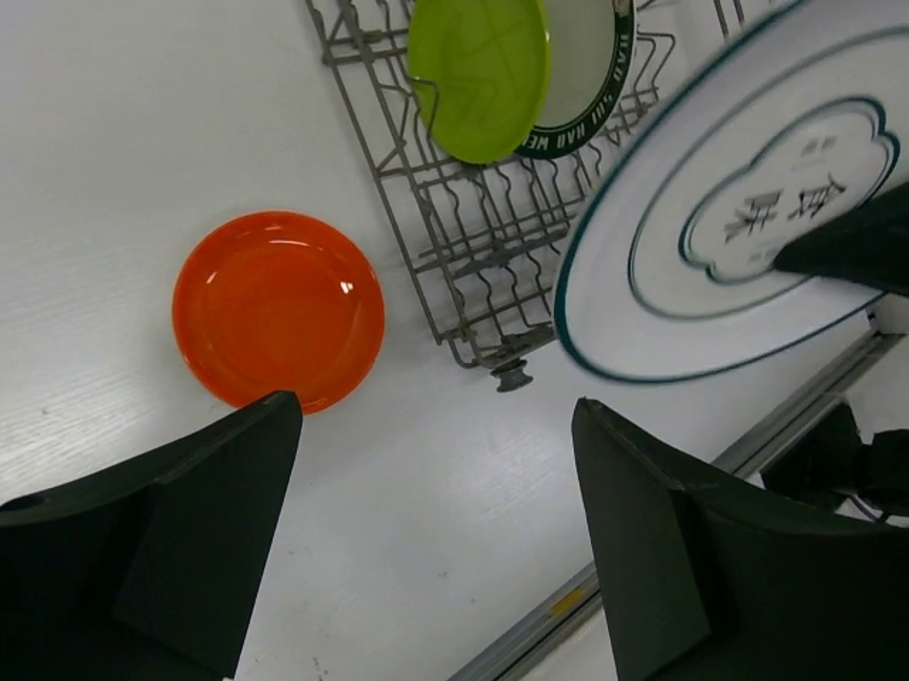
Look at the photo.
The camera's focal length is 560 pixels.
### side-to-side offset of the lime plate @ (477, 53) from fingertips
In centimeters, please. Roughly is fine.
2 cm right.

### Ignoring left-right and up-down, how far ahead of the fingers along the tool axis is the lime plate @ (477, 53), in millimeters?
360 mm ahead.

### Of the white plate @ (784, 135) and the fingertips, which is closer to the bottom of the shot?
The fingertips are closer to the bottom edge than the white plate @ (784, 135).

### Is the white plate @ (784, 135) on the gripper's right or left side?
Should be right.

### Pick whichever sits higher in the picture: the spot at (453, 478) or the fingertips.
In the picture, the fingertips appear higher than the spot at (453, 478).

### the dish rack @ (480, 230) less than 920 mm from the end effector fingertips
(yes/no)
Yes

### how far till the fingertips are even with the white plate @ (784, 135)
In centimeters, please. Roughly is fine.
Estimated 7 cm.

